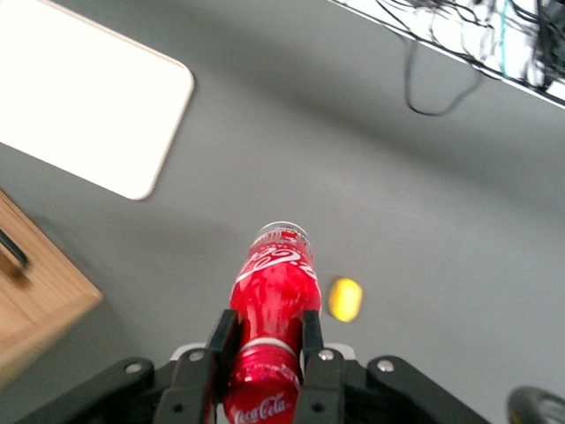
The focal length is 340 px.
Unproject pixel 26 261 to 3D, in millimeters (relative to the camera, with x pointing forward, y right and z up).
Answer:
(528, -409, -78)

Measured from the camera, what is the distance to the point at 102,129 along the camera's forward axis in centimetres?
62.8

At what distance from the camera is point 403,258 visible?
2.181 ft

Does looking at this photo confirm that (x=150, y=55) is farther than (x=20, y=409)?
No

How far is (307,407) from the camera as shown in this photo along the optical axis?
0.077 metres

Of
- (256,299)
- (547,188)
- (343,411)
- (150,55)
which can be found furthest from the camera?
(547,188)

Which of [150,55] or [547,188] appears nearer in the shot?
[150,55]

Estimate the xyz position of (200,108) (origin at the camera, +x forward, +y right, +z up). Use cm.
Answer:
(62.6, -15.8, 19.2)

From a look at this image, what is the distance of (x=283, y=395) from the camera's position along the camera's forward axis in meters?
0.110

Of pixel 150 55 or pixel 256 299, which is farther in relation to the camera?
pixel 150 55

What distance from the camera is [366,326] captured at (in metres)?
0.679

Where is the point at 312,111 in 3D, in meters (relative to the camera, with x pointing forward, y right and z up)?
(0.631, 0.049, 0.187)

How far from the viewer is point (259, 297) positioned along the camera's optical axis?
152 mm

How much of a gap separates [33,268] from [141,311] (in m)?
0.200

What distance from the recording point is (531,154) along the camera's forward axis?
64.7 cm

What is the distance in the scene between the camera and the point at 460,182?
650mm

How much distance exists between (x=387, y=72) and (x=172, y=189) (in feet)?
1.493

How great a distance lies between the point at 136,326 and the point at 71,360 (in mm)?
152

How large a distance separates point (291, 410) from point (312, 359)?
1.9 cm

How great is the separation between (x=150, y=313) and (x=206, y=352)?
62.6 centimetres

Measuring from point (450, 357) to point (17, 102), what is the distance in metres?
0.972

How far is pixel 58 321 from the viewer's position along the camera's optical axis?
0.536 meters

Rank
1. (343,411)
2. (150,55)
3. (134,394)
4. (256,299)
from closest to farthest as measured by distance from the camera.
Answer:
(343,411) → (134,394) → (256,299) → (150,55)
